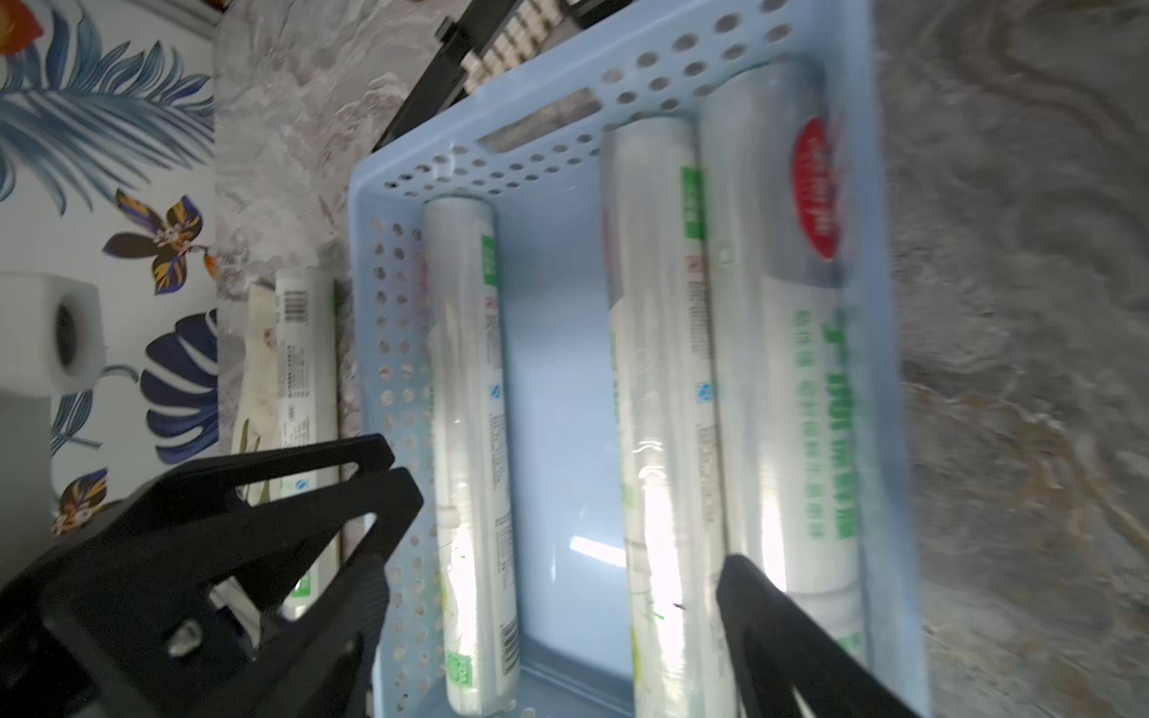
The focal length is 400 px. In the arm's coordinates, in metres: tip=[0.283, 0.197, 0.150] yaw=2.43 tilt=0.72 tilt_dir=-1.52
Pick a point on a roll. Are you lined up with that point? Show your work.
Roll: pixel (652, 183)
Spot straight below the gripper: (673, 485)
Gap right in the image ≈ -0.007 m
Gap up in the image ≈ 0.122 m
Image right, in the arm's axes = (cos(yaw), sin(yaw)) = (cos(2.43), sin(2.43)) = (-0.757, 0.653)
Image up, in the arm's axes = (-sin(yaw), cos(yaw)) = (-0.653, -0.757)
Move = gap right * image right + gap up * image up = -0.007 * (-0.757, 0.653) + 0.122 * (-0.653, -0.757) = (-0.074, -0.097) m
Goal = tip + move = (0.283, 0.197) + (-0.074, -0.097) = (0.209, 0.100) m
Length of the move = sqrt((-0.074)^2 + (-0.097)^2) = 0.122 m
Lined up (within 0.02 m)? 0.122 >= 0.02, so no
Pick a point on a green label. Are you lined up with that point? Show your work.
Green label: pixel (488, 240)
Spot straight below the gripper: (673, 485)
Gap right in the image ≈ -0.124 m
Gap up in the image ≈ 0.123 m
Image right, in the arm's axes = (cos(yaw), sin(yaw)) = (cos(2.43), sin(2.43)) = (-0.757, 0.653)
Image up, in the arm's axes = (-sin(yaw), cos(yaw)) = (-0.653, -0.757)
Move = gap right * image right + gap up * image up = -0.124 * (-0.757, 0.653) + 0.123 * (-0.653, -0.757) = (0.014, -0.174) m
Goal = tip + move = (0.283, 0.197) + (0.014, -0.174) = (0.297, 0.023) m
Length of the move = sqrt(0.014^2 + (-0.174)^2) = 0.175 m
Lined up (within 0.02 m)? 0.175 >= 0.02, so no
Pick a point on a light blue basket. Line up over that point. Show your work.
Light blue basket: pixel (700, 38)
Spot straight below the gripper: (673, 485)
Gap right in the image ≈ 0.019 m
Gap up in the image ≈ 0.157 m
Image right, in the arm's axes = (cos(yaw), sin(yaw)) = (cos(2.43), sin(2.43)) = (-0.757, 0.653)
Image up, in the arm's axes = (-sin(yaw), cos(yaw)) = (-0.653, -0.757)
Move = gap right * image right + gap up * image up = 0.019 * (-0.757, 0.653) + 0.157 * (-0.653, -0.757) = (-0.117, -0.106) m
Goal = tip + move = (0.283, 0.197) + (-0.117, -0.106) = (0.166, 0.091) m
Length of the move = sqrt((-0.117)^2 + (-0.106)^2) = 0.158 m
Lined up before the move (within 0.02 m)? 0.158 >= 0.02, so no
